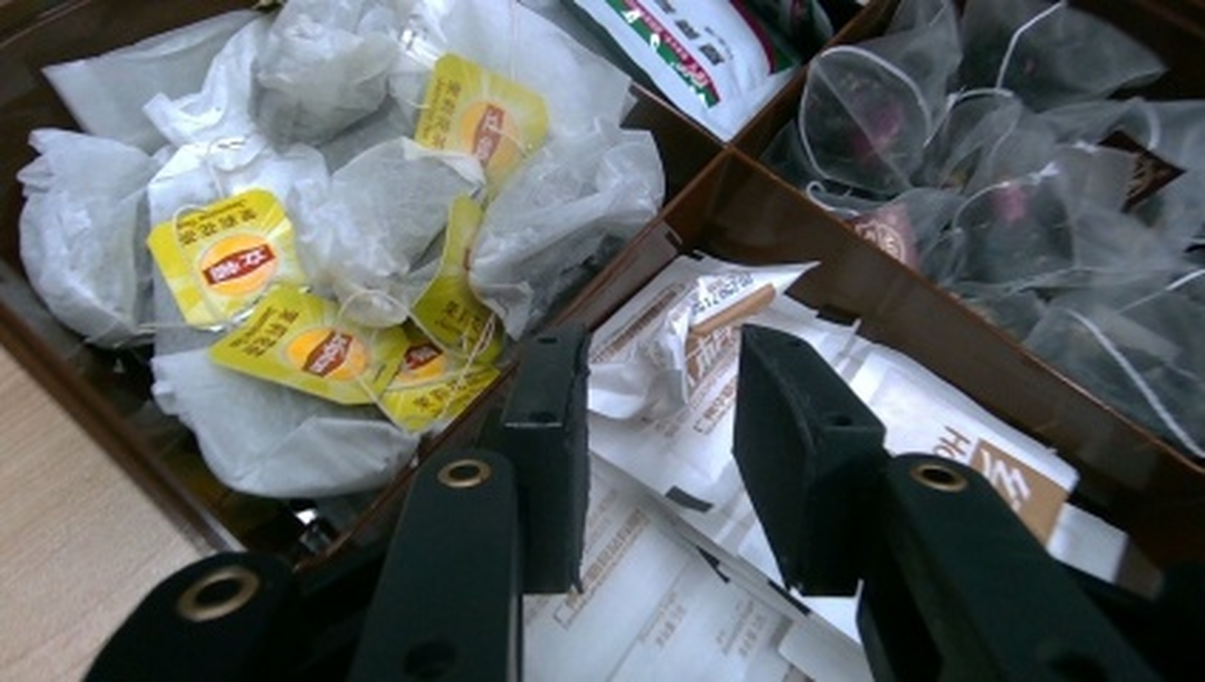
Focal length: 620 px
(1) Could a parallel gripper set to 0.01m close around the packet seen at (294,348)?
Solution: No
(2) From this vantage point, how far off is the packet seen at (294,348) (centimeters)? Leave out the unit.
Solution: 12
